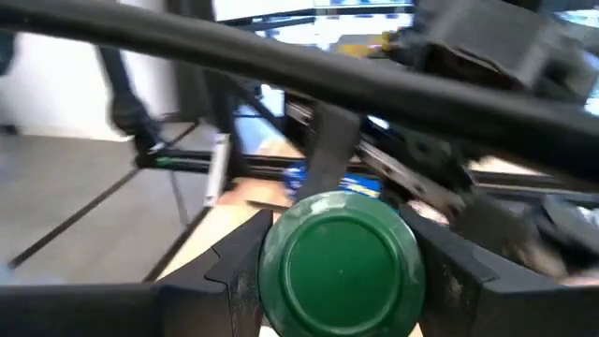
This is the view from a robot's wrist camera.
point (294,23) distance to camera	9.4 ft
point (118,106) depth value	2.2 ft
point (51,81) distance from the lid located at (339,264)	11.5 ft
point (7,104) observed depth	9.5 ft
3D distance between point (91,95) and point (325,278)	10.8 ft
